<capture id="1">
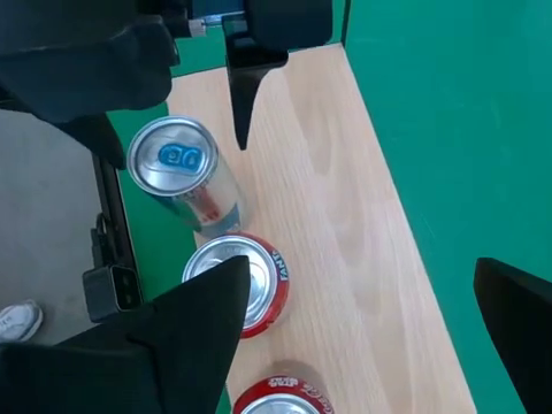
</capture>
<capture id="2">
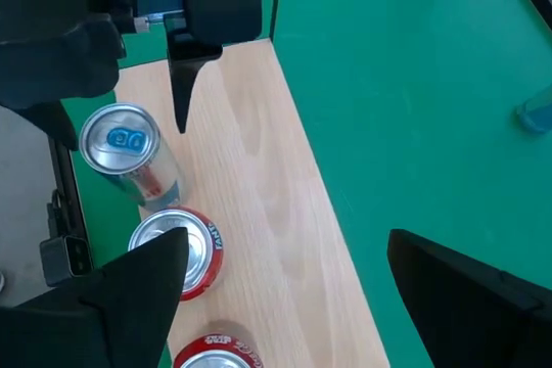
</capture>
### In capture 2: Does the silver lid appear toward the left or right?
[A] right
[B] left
B

